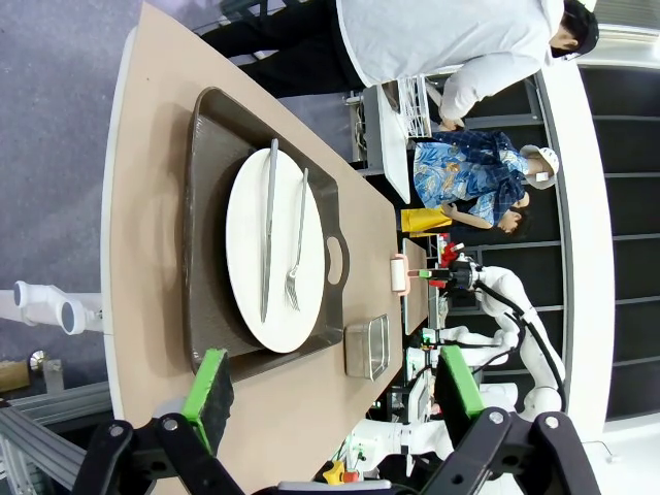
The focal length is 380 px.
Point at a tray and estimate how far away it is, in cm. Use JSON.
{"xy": [225, 133], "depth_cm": 39.6}
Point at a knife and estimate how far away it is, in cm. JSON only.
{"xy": [273, 144], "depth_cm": 44.1}
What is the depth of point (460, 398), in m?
0.115
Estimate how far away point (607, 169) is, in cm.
367.9
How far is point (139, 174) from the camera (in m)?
0.280
